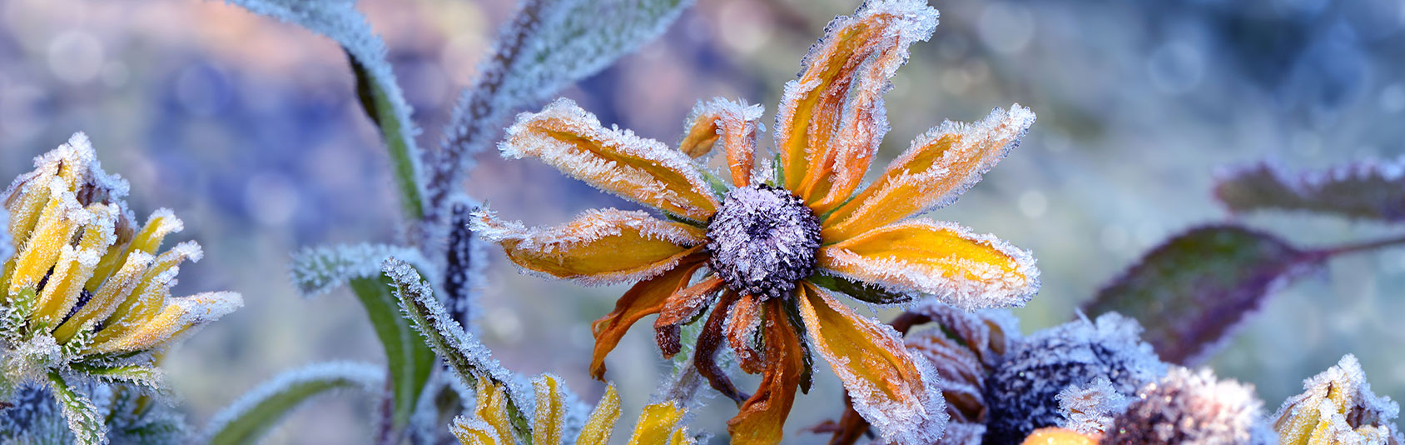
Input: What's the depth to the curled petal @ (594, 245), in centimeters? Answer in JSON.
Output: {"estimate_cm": 16.4}
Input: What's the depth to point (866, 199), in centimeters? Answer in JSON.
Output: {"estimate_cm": 16.7}
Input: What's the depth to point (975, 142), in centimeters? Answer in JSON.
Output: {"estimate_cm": 15.6}
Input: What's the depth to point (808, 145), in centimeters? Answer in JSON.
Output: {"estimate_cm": 17.2}
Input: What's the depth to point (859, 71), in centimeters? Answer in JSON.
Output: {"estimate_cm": 16.9}
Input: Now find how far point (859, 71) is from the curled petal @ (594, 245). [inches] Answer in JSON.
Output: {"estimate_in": 1.8}
